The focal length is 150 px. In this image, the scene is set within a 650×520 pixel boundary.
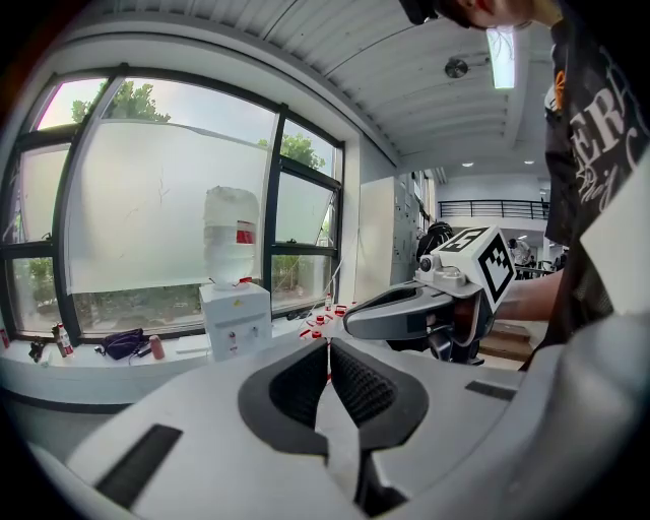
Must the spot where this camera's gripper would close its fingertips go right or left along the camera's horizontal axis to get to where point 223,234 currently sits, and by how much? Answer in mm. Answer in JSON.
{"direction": "left", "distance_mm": 451}

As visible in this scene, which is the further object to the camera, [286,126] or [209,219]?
[286,126]

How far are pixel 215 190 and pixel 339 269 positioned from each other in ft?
5.14

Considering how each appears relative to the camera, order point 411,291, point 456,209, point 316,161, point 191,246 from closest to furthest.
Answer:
point 411,291 → point 191,246 → point 316,161 → point 456,209

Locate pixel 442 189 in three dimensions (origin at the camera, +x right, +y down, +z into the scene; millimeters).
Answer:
(4726, -2985, 5023)

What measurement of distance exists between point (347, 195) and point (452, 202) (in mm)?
5789

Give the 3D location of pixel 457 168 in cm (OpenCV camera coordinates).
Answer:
(516.3, -372.4, 435.6)

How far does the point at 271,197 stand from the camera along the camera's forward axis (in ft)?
4.11

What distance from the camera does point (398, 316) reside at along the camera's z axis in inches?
5.16

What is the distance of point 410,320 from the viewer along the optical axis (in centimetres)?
12.8

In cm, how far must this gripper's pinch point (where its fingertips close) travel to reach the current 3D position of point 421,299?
10.0

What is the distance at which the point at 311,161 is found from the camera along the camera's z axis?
1591 mm

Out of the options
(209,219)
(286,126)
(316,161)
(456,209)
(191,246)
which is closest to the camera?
(209,219)

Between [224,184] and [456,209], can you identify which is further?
[456,209]

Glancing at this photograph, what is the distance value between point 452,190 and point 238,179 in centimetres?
711.7

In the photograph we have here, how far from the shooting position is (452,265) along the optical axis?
152 mm

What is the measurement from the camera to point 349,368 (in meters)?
0.08

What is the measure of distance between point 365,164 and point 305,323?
1.97 m

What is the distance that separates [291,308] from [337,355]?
5.139 ft

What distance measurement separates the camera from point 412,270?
187.8 cm

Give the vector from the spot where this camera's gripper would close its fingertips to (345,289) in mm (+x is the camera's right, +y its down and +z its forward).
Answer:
(234, 284, 1744)

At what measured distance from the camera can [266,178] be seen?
123.8 cm

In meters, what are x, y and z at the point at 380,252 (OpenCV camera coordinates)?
(0.555, -0.104, 1.519)

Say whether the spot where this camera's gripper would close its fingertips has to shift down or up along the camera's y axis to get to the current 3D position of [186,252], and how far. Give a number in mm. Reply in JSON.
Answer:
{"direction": "up", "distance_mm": 130}

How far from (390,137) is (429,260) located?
2.72 m

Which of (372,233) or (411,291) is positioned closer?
(411,291)

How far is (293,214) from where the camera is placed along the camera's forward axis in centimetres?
149.0
